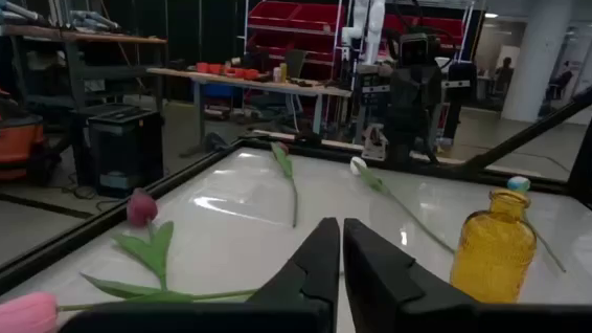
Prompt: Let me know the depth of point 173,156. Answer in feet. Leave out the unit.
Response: 11.0

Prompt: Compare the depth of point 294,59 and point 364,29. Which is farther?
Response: point 294,59

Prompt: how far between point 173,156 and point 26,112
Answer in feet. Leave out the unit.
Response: 3.7

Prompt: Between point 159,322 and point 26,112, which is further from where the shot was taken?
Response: point 26,112

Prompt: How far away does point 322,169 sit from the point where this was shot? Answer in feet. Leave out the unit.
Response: 2.3

